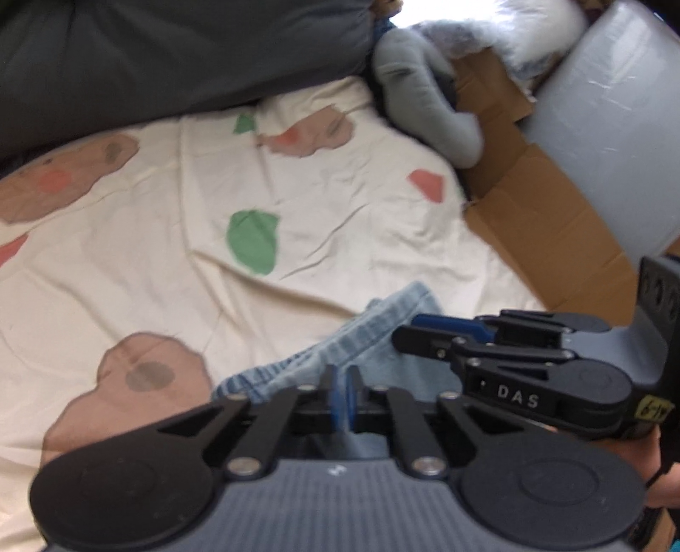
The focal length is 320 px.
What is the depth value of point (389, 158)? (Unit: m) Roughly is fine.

0.41

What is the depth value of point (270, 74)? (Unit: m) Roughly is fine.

0.35

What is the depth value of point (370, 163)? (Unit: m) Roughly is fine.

0.40

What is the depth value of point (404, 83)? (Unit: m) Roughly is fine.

0.39

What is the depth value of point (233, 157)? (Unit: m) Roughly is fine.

0.31

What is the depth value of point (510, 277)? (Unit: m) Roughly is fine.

0.45

